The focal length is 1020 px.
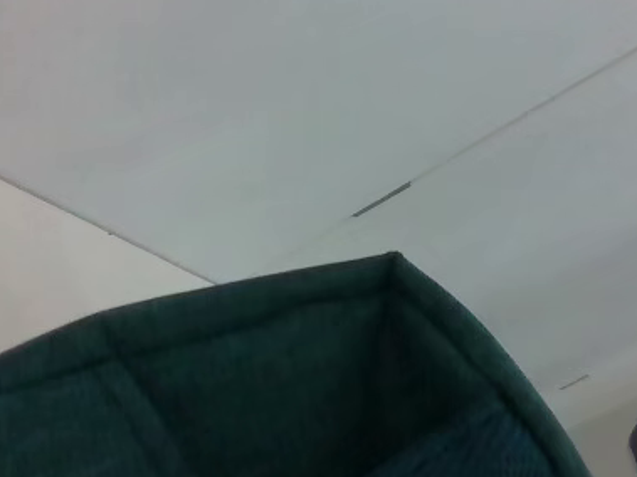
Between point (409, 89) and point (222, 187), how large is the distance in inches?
4.50

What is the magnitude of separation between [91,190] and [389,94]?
0.163 m

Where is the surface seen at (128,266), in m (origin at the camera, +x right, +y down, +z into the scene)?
(-0.105, 0.015, 0.568)

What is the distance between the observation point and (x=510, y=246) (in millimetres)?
811

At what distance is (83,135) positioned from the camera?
481 mm

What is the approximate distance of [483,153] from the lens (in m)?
0.652

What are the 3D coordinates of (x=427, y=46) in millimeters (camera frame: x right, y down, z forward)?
(55, -97, 526)

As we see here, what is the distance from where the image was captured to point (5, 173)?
0.487 metres

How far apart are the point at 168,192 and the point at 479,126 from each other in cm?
19.4

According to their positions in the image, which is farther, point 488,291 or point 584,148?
point 488,291

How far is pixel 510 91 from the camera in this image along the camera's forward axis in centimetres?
59.7

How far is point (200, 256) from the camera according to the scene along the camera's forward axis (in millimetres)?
627

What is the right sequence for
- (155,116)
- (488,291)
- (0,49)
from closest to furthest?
(0,49) → (155,116) → (488,291)

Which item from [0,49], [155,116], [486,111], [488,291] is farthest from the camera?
[488,291]

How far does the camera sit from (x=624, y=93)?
65.5cm

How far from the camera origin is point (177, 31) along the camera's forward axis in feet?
1.462

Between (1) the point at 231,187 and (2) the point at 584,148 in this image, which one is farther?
(2) the point at 584,148

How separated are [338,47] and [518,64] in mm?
127

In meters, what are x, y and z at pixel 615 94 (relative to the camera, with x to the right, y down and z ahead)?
(0.187, -0.090, 0.653)

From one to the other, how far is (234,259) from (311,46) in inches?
7.68

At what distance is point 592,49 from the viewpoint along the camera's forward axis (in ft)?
1.948

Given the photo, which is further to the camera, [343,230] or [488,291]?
[488,291]

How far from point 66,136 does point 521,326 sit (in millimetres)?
636
